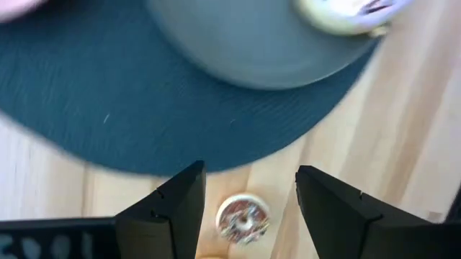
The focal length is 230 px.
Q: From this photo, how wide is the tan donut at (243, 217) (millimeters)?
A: 47 millimeters
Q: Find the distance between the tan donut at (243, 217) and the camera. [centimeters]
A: 21 centimeters
